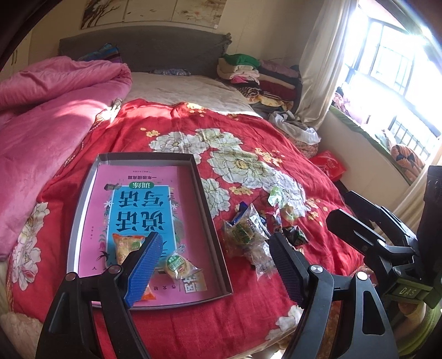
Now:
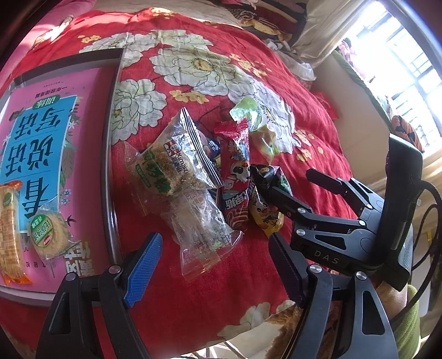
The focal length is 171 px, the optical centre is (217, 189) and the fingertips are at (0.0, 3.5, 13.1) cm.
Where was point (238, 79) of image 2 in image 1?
[265, 173]
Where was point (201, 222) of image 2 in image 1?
[265, 253]
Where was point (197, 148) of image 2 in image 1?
[259, 221]
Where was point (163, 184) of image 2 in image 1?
[246, 239]
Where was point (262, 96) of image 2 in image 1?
[282, 182]
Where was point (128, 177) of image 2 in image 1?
[224, 237]
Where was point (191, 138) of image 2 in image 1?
[256, 217]
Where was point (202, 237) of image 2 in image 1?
[266, 260]
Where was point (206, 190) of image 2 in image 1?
[264, 240]
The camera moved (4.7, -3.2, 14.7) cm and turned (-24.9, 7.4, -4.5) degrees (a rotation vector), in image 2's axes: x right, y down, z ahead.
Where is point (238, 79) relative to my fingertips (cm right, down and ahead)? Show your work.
Same point in image 1: (265, 173)
Lens distortion: too large to triangulate
Depth ≈ 23.7 cm
Right of the camera ≈ 3.4 cm
Down from the camera ≈ -18.0 cm
From the fingertips = (right, down, depth) - fingertips = (3.4, -18.0, 23.7) - (0.0, 3.5, 13.1) = (3.4, -21.5, 10.6) cm
Between the fingers? no
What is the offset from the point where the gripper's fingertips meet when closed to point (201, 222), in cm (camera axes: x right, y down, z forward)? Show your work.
Same point in image 1: (265, 253)
Lens distortion: too large to triangulate
Depth ≈ 11.8 cm
Right of the camera = (x - centre x) * depth / focal length = (201 - 217) * 11.8 / 171 = -1.1 cm
Down from the camera = (y - centre y) * depth / focal length = (222 - 189) * 11.8 / 171 = 2.3 cm
From the fingertips = (right, down, depth) - fingertips = (-1.1, 2.3, 11.8) - (0.0, 3.5, 13.1) = (-1.1, -1.2, -1.3) cm
Between the fingers? maybe
